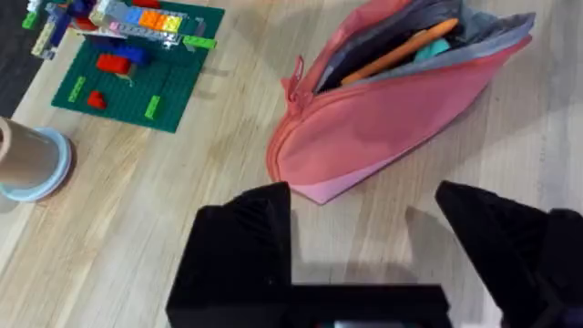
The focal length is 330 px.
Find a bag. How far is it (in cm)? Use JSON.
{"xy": [383, 119], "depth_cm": 24.4}
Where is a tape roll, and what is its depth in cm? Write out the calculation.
Pixel: (27, 164)
Edge pixels: (29, 128), (29, 187)
Size in pixels = 187 - 128 = 59 px
Physical size ≈ 5.7 cm
Depth = focal length · physical size / size in pixels = 330 · 5.7 / 59 = 31.9 cm
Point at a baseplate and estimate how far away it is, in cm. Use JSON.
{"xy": [138, 76], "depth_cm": 36.9}
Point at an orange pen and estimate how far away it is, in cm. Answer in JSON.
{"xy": [401, 51], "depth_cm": 28.5}
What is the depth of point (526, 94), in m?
0.305
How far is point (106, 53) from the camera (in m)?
0.383
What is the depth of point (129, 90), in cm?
36.5
